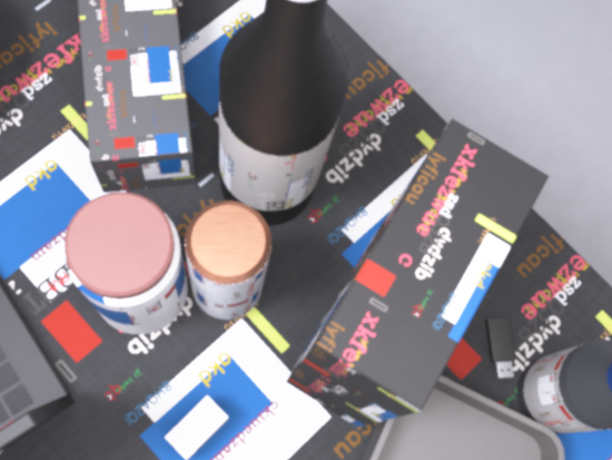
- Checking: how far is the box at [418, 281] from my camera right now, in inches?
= 16.6
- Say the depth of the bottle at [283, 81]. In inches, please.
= 16.7
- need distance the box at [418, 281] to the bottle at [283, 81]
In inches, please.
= 5.0
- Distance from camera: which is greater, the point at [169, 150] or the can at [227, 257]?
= point at [169, 150]
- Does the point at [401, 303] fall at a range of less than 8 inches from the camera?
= No.
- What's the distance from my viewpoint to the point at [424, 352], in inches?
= 16.2
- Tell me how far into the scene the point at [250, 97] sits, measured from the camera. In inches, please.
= 17.3
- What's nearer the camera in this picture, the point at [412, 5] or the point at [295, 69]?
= point at [295, 69]
